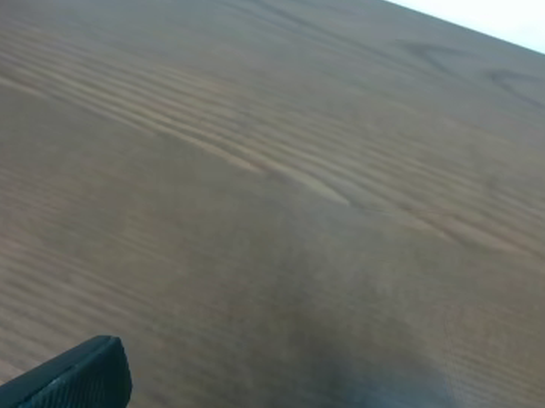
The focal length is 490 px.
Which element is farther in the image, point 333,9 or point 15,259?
point 333,9

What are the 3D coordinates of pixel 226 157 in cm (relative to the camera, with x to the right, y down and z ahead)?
(-3.0, -3.1, 34.0)

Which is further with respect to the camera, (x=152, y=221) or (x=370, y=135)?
(x=370, y=135)

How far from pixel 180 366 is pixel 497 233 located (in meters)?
0.218

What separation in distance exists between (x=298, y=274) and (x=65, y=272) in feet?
0.390

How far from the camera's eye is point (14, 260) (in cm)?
27.0

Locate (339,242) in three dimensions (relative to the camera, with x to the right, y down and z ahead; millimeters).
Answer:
(42, 24, 299)

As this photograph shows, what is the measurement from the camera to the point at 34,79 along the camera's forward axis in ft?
1.222

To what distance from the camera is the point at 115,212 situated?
0.298 m

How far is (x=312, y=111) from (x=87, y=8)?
22.3cm

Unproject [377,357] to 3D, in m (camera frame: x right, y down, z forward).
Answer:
(0.054, 0.079, 0.249)

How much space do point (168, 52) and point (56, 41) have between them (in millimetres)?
83

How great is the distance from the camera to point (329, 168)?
0.344 metres

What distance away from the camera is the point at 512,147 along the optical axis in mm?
390

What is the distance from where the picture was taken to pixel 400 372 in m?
0.244

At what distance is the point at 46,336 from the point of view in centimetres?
24.3

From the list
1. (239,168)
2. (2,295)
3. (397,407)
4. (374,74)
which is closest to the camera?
(397,407)

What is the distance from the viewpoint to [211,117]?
1.206 ft

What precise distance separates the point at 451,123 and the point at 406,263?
17.0 cm

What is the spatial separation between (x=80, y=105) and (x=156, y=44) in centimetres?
9.9

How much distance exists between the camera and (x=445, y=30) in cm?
53.1

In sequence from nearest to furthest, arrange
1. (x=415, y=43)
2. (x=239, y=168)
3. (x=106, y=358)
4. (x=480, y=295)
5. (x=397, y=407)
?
(x=106, y=358) < (x=397, y=407) < (x=480, y=295) < (x=239, y=168) < (x=415, y=43)

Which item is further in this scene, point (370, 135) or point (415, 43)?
point (415, 43)
